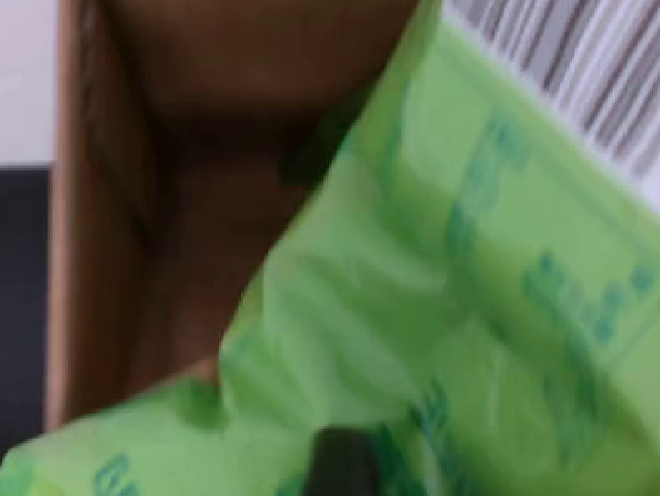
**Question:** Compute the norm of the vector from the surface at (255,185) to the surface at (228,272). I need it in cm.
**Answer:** about 3.2 cm

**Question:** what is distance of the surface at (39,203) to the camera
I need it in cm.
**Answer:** about 35.7 cm

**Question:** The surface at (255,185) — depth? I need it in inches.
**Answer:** about 13.5 in

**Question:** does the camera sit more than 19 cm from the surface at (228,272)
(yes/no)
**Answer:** yes

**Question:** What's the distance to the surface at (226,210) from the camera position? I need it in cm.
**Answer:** about 34.2 cm

